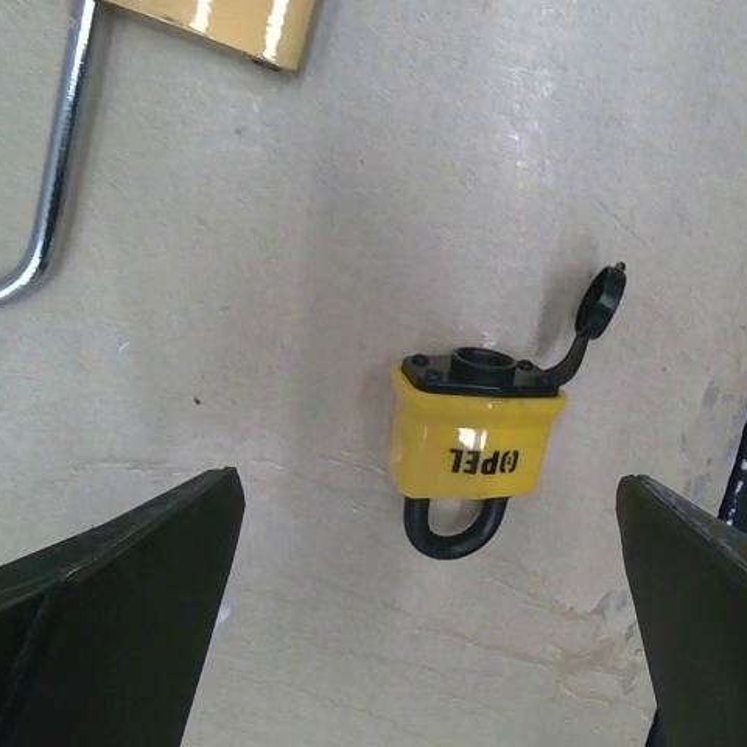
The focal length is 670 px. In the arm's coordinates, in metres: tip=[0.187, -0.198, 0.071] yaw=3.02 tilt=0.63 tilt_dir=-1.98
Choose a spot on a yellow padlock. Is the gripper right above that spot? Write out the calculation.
Yellow padlock: at (483, 400)
Going straight down, the gripper lands at: (405, 435)
Gap right in the picture ≈ 0.021 m
Gap up in the picture ≈ 0.009 m
Picture right, in the arm's axes = (cos(yaw), sin(yaw)) = (cos(3.02), sin(3.02)) = (-0.993, 0.121)
Picture up, in the arm's axes = (-sin(yaw), cos(yaw)) = (-0.121, -0.993)
Move = gap right × picture right + gap up × picture up = 0.021 × (-0.993, 0.121) + 0.009 × (-0.121, -0.993) = (-0.022, -0.006) m
Target = tip + move = (0.187, -0.198) + (-0.022, -0.006) = (0.165, -0.204) m
Length of the move = √((-0.022)² + (-0.006)²) = 0.023 m
Lined up (within 0.02 m)? 0.023 ≥ 0.02, so no
